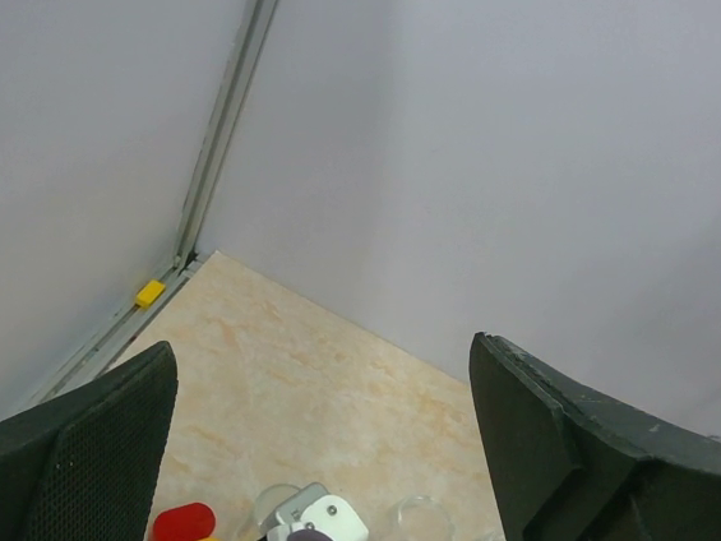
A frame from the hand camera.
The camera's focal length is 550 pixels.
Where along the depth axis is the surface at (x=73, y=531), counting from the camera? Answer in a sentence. Relative to the camera, the surface at (x=73, y=531) sits at a depth of 0.084 m.
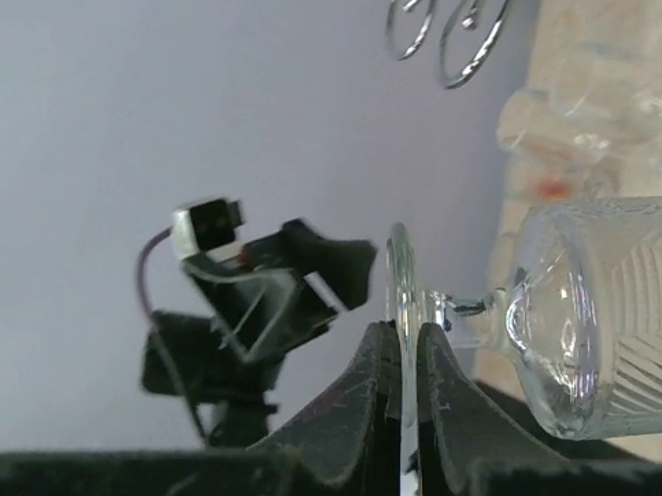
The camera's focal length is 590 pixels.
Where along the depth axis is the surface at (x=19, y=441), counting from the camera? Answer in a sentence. Relative to the camera, the surface at (x=19, y=441) sits at a depth of 0.842 m.
